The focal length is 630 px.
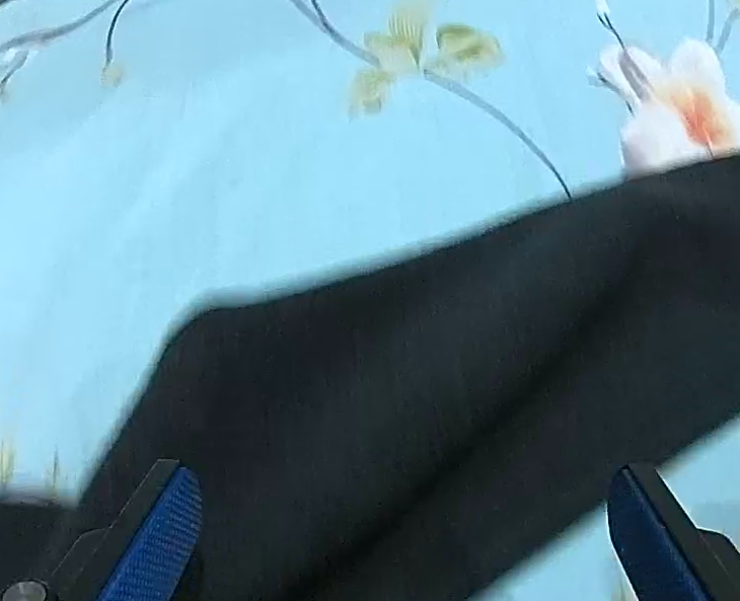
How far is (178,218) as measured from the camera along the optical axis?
0.227 metres

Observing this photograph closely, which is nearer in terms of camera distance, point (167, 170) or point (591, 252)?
point (591, 252)

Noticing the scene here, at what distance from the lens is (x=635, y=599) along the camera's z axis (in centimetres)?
18.3

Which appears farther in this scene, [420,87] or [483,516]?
[420,87]

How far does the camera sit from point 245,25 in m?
0.241

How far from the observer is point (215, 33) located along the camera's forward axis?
23.9 cm

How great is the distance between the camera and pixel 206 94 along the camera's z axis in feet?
0.774

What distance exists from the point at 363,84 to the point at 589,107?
3.88 inches

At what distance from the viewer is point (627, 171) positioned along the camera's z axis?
0.808 feet

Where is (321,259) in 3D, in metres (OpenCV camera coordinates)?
(-0.018, -0.015, 0.227)

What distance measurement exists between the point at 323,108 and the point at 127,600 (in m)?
0.199

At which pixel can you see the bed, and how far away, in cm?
(214, 189), 23.0 cm

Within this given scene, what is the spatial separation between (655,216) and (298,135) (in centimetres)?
13.7

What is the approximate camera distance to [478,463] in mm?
178

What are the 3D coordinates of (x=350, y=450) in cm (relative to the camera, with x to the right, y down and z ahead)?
(-0.5, 4.0, 16.4)

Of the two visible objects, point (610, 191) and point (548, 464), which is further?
point (610, 191)

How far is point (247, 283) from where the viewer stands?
0.734ft

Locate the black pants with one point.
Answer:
(518,330)

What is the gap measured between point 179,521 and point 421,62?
0.205 metres
